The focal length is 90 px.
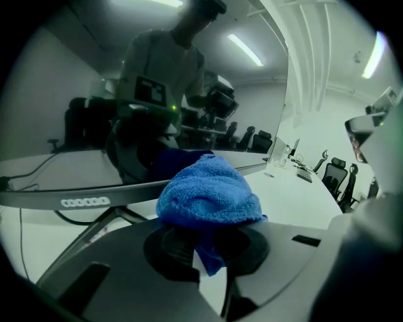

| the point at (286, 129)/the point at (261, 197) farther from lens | The point at (286, 129). |
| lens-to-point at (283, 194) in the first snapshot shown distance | 316 millimeters. |
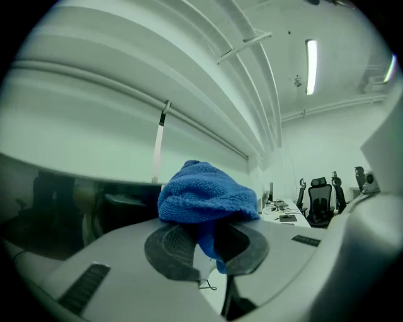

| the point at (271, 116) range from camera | 2366 millimeters. |
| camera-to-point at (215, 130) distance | 1012 millimeters. |
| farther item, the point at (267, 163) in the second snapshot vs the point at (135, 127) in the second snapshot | The point at (267, 163) in the second snapshot. |
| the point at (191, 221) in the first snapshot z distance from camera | 65 millimeters. |
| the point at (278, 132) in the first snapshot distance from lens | 1563 millimeters. |
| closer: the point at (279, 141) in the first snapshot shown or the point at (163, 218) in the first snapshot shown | The point at (163, 218) in the first snapshot shown. |
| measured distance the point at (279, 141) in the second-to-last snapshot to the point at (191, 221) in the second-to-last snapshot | 1020 millimeters. |
